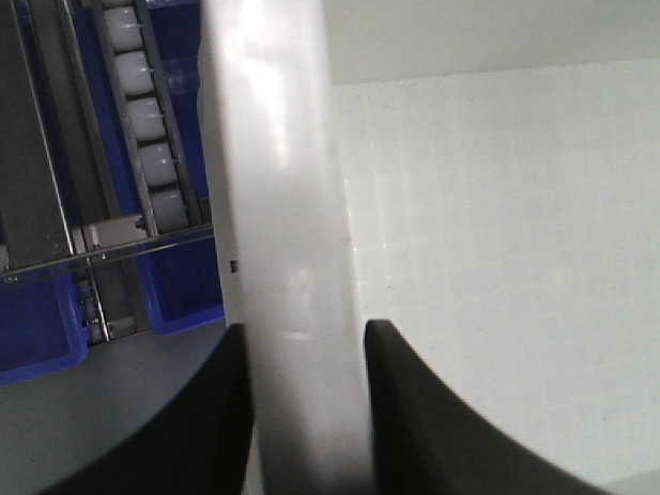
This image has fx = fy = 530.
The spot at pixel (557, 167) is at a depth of 32.4 centimetres.
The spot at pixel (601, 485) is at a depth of 32.3 centimetres.
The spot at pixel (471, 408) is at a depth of 8.6 centimetres.
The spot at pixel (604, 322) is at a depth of 33.4 centimetres.
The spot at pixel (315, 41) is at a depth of 8.5 centimetres.
